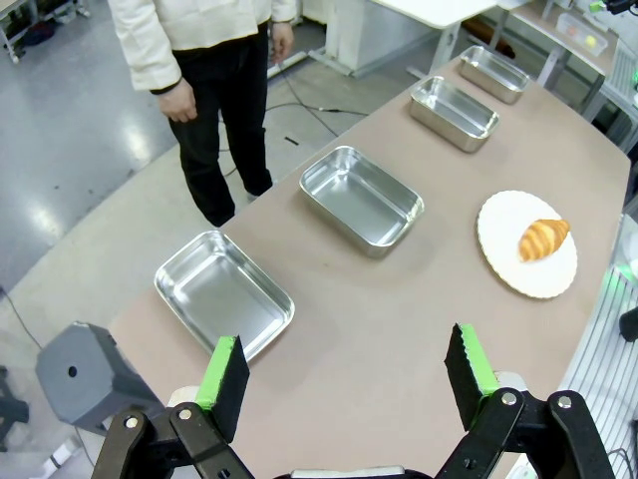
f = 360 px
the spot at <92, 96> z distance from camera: 2.1 meters
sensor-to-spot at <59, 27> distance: 2.7 meters
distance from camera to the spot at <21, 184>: 1.7 meters
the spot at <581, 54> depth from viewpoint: 1.2 meters
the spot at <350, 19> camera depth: 1.9 meters
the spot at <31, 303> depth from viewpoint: 1.4 meters
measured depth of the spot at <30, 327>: 1.3 meters
